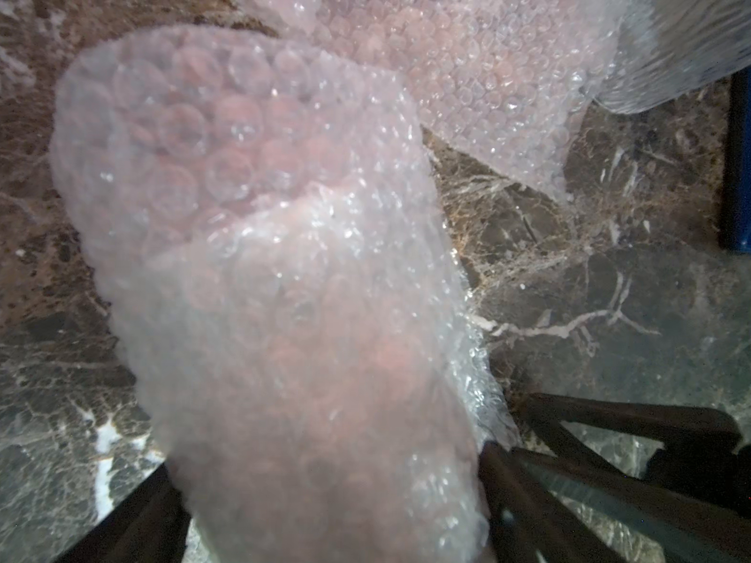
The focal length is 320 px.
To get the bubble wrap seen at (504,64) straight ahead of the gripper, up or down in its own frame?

Go up.

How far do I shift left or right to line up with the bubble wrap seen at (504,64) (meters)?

0.089 meters to the right, roughly.

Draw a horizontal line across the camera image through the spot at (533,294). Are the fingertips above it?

No.

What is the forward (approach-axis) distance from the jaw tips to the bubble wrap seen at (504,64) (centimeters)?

Approximately 13.5 centimeters.

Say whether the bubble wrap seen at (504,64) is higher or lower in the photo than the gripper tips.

The bubble wrap seen at (504,64) is higher in the photo.

